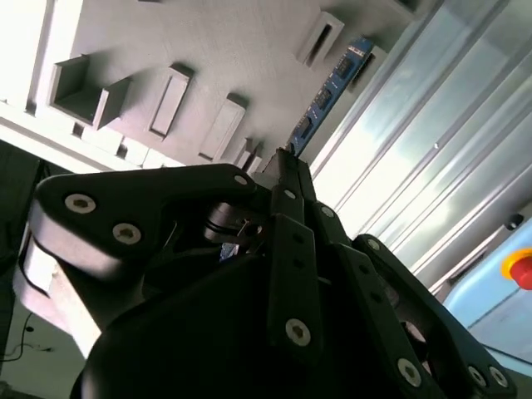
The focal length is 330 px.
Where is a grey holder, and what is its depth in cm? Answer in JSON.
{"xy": [93, 107], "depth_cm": 24.8}
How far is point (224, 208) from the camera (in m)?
0.108
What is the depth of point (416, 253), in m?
0.342
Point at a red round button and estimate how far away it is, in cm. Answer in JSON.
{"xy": [521, 269], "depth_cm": 27.9}
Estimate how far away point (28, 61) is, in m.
0.255
